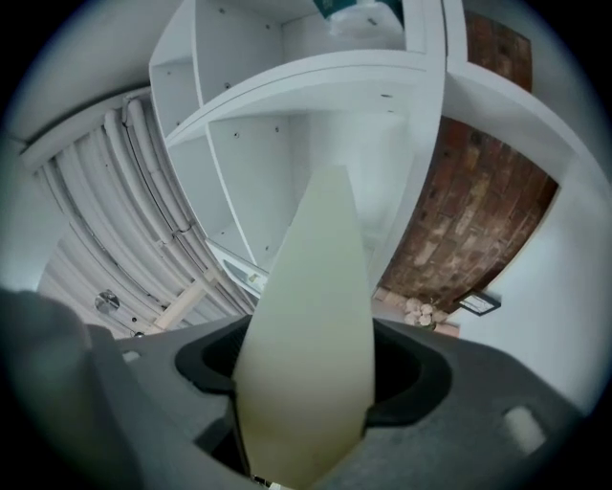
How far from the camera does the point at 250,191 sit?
0.338m

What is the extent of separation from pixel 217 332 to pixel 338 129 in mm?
444

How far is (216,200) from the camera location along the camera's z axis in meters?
0.564

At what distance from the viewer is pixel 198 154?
0.415 metres

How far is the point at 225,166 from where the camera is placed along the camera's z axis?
25.6cm

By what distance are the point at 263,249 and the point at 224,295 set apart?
1730 millimetres

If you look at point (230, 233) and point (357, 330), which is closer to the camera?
point (357, 330)

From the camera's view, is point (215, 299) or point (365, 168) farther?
point (215, 299)

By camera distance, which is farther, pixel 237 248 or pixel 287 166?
pixel 237 248

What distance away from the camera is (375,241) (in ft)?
1.509

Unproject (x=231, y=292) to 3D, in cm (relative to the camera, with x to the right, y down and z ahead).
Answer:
(-96.6, 59.9, 169.2)

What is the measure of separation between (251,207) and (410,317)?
0.735 m

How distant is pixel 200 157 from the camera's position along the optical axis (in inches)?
16.78

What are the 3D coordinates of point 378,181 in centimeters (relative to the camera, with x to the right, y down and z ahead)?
(19.1, -17.3, 34.6)

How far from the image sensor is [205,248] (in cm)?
121.6

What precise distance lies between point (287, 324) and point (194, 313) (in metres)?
2.442

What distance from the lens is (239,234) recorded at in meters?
0.596

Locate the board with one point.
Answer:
(311, 336)
